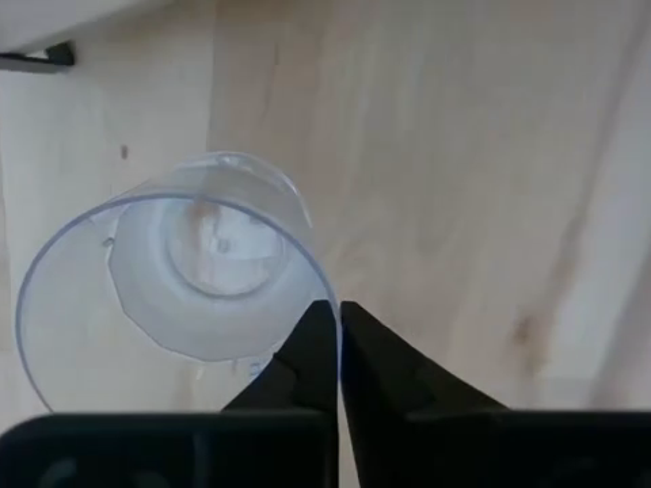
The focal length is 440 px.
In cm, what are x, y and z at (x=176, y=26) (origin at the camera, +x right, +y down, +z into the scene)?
(-6.3, -9.3, 18.3)

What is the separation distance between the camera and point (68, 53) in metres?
0.18

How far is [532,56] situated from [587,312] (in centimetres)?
14.1

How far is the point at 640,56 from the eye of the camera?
0.694 feet

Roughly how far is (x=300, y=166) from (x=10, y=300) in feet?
0.53

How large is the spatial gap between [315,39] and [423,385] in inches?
6.64

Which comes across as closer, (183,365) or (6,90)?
(6,90)

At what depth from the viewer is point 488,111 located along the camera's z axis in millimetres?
211

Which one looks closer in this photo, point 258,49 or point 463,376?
point 258,49

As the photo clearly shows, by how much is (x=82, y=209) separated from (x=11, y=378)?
0.347 ft

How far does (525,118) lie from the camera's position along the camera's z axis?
21.4 centimetres

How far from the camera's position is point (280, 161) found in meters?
0.21

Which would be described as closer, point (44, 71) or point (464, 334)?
point (44, 71)

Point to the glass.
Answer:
[176, 301]

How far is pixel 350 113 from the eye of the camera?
20.3 cm

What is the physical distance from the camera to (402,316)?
0.782 ft

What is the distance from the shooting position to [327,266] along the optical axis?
22.5cm

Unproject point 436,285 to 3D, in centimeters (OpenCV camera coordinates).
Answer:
(5.8, 2.2, 23.5)
